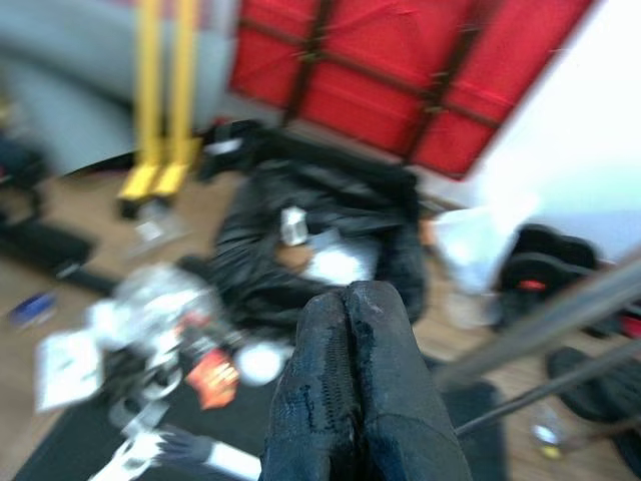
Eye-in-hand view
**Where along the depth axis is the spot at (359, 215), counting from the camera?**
roughly 40.3 inches

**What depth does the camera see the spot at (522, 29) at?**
roughly 41.0 inches

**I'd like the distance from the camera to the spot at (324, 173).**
roughly 40.7 inches

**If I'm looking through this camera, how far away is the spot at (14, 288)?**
roughly 34.1 inches

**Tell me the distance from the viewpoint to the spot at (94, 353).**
roughly 31.7 inches

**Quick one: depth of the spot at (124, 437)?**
roughly 29.1 inches

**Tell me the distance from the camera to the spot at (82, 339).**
roughly 32.4 inches

